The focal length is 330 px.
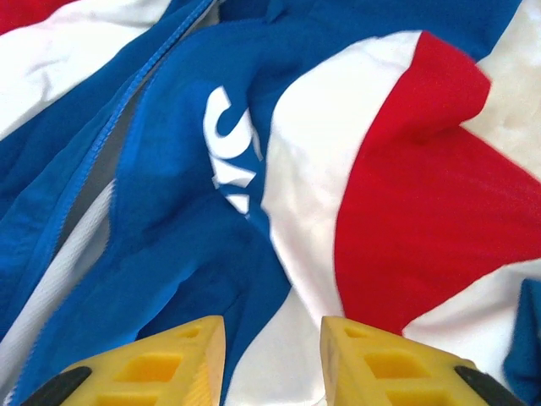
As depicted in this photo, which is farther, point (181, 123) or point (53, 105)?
point (53, 105)

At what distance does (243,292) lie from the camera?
0.600 feet

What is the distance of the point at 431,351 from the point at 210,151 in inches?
4.98

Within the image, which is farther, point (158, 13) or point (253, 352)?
point (158, 13)

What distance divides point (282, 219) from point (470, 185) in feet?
0.329

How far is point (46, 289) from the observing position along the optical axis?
0.185 m

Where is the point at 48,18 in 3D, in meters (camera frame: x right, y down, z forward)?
(-0.138, -0.117, 0.204)

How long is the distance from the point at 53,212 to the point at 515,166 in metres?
0.251

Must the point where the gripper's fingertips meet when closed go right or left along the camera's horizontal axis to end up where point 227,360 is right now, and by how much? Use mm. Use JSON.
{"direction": "left", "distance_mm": 22}

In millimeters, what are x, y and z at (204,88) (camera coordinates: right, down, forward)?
(-31, -56, 156)

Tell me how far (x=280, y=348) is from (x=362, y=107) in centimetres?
12.2

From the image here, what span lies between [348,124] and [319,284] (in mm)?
82

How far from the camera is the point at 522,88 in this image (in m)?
0.184

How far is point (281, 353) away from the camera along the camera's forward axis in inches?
6.44

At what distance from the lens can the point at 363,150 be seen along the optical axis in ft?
0.502

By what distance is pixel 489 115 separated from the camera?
0.599ft

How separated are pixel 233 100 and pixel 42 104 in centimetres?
13.2

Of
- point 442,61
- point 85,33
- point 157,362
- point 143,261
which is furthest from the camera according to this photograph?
point 85,33

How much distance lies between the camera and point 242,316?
17.9 centimetres

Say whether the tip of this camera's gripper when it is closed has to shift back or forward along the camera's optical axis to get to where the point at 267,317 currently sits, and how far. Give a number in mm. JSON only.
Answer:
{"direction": "forward", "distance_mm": 79}

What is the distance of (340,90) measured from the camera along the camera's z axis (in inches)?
6.02

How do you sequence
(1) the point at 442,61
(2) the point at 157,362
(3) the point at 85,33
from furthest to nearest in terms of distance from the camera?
(3) the point at 85,33 > (1) the point at 442,61 > (2) the point at 157,362

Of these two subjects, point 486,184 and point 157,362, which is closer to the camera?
point 157,362

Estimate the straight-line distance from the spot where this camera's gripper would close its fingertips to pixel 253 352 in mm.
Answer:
83

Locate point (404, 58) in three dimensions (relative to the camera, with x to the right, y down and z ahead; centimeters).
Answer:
(6.4, -7.1, 15.8)

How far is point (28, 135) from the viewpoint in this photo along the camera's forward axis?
0.666 feet

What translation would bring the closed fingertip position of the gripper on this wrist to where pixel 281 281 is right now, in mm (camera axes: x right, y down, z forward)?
(5, 4, 80)
